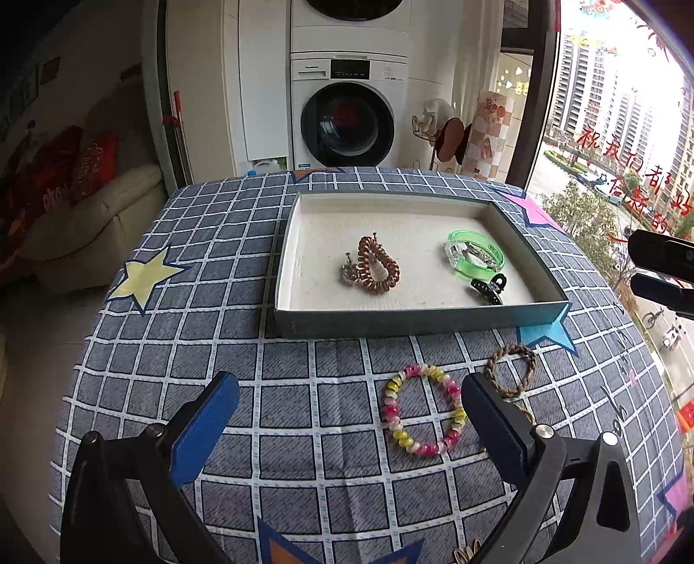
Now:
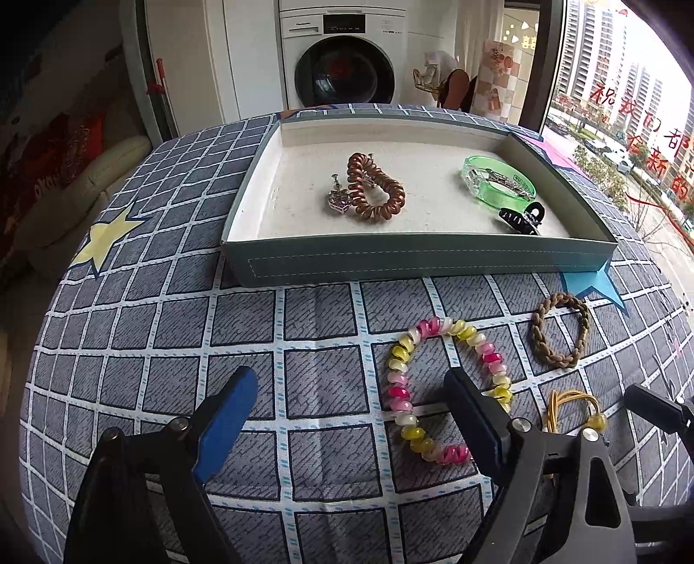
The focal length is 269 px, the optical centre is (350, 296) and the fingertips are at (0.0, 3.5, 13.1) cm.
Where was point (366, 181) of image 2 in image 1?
[371, 257]
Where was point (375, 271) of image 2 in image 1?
[377, 331]
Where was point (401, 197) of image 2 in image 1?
[396, 274]
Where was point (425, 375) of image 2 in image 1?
[409, 401]
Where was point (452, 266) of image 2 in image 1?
[430, 327]
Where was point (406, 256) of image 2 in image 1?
[398, 322]
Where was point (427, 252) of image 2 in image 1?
[413, 319]
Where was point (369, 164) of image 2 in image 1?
[374, 245]
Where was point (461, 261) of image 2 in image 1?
[437, 324]
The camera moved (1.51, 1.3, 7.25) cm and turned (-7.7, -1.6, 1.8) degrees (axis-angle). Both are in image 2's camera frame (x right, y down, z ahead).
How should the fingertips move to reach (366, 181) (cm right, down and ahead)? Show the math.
In image 1: (371, 257)
Lens distortion: too large to triangulate
Depth ~ 20.4 cm
Right of the camera ~ 1.4 cm
Down from the camera ~ -9.4 cm
From the fingertips = (right, down, depth) - fingertips = (1.4, -9.4, 20.4) - (0.0, 3.5, 13.1) = (1.4, -12.9, 7.3) cm
Would closing now pinch that exact spot? no
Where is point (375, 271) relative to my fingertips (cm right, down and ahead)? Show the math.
In image 1: (377, 331)
Lens distortion: small
With the camera's turn undone = (377, 331) rotated by (7.7, 1.6, -1.8) degrees = (385, 294)
Shift in y = 294 - 271 = 23 px
Pixels from centre = 294 - 296 = -2 px
Depth = (focal length * move down - pixels from centre * move ahead) / shift = (269 * 1.3 - (-2) * 7.25) / 23 = (349.7 - (-14.5)) / 23 = 364.2 / 23 = 15.8 cm
Right of the camera = (x - centre x) * depth / focal length = (375 - 350) * 15.8 / 269 = 1.5 cm
Down from the camera = (y - centre y) * depth / focal length = (271 - 296) * 15.8 / 269 = -1.5 cm
From the fingertips = (right, down, depth) - fingertips = (1.5, -1.5, 15.8) - (0.0, 3.5, 13.1) = (1.5, -5.0, 2.7) cm
Would closing now pinch that exact spot? no
